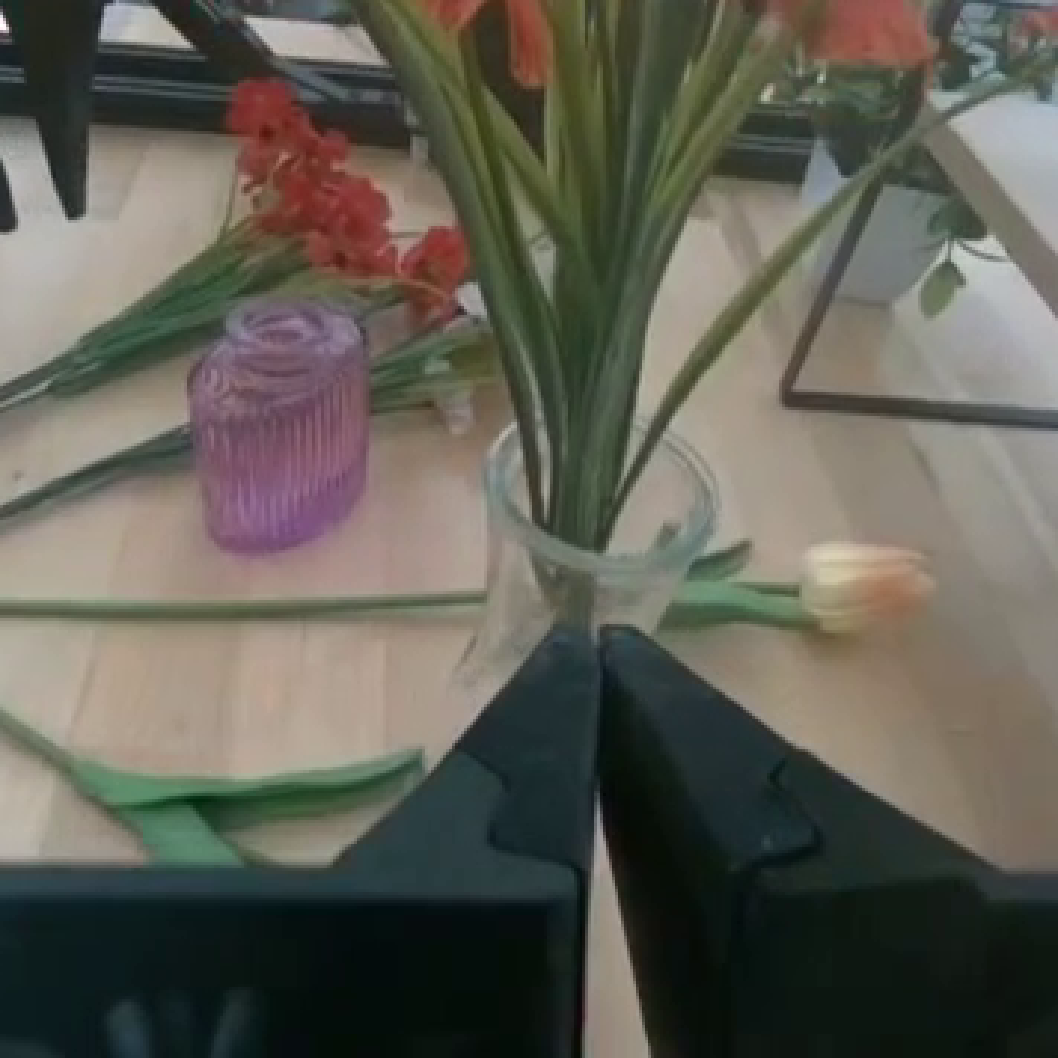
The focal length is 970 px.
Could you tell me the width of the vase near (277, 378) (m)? ~0.059 m
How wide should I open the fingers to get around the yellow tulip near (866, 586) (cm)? ~2.9 cm
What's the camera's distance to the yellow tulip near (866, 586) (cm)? ~33.3 cm
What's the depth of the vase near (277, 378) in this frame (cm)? ~30.8 cm
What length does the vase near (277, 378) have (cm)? ~8.5 cm
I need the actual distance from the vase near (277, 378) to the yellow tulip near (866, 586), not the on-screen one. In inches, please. ~8.3 in
